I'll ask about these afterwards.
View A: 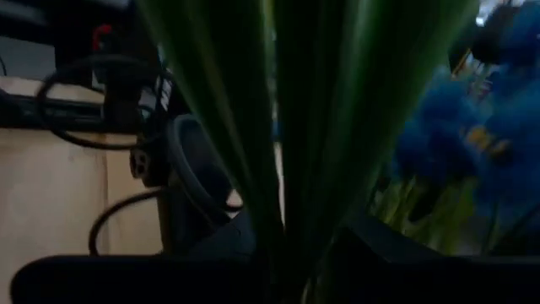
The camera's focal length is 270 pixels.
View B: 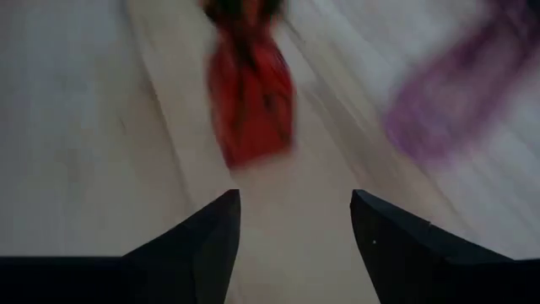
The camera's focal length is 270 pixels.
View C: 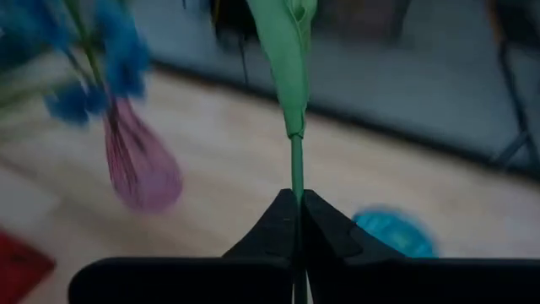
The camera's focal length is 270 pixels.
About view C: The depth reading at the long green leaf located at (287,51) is 10.8 cm.
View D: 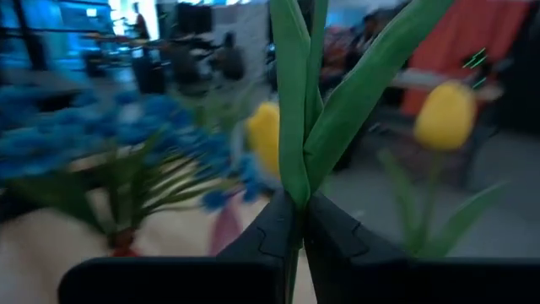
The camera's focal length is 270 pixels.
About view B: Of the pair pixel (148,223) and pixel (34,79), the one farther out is pixel (34,79).
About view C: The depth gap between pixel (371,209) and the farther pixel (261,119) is 9.0 cm.
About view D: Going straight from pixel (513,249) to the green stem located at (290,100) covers 225.0 cm.
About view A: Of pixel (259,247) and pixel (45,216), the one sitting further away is pixel (45,216).
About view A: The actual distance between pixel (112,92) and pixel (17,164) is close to 15.5 cm.
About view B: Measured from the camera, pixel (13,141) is 20.4 cm away.
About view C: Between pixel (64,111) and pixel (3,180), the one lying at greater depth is pixel (3,180).
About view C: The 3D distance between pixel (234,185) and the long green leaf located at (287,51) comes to 23.2 cm.
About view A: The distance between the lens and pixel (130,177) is 38.3 cm.
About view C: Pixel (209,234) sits 27.9 cm from the camera.
